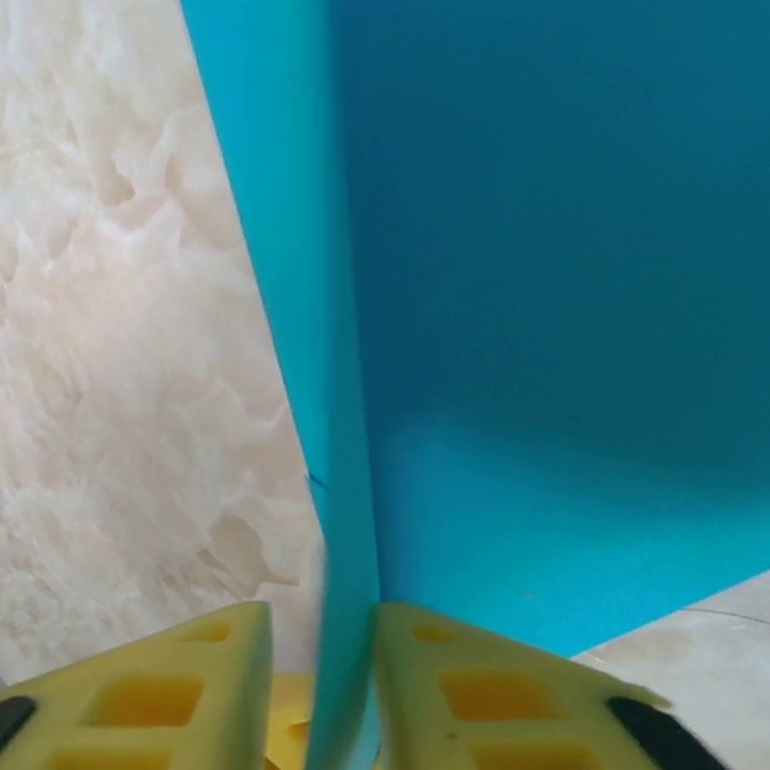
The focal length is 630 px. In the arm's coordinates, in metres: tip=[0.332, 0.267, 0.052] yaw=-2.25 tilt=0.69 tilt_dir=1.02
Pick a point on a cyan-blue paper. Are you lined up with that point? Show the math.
Cyan-blue paper: pixel (578, 231)
Spot straight below the gripper: (436, 513)
Offset right in the image ≈ 0.014 m
Offset up in the image ≈ 0.053 m
Image right, in the arm's axes = (cos(yaw), sin(yaw)) = (cos(-2.25), sin(-2.25)) = (-0.628, -0.778)
Image up, in the arm's axes = (-sin(yaw), cos(yaw)) = (0.778, -0.628)
Move = offset right × image right + offset up × image up = 0.014 × (-0.628, -0.778) + 0.053 × (0.778, -0.628) = (0.032, -0.044) m
Target = tip + move = (0.332, 0.267) + (0.032, -0.044) = (0.364, 0.223) m
Distance to move = √(0.032² + (-0.044)²) = 0.054 m
Lined up (within 0.02 m)? 0.054 ≥ 0.02, so no
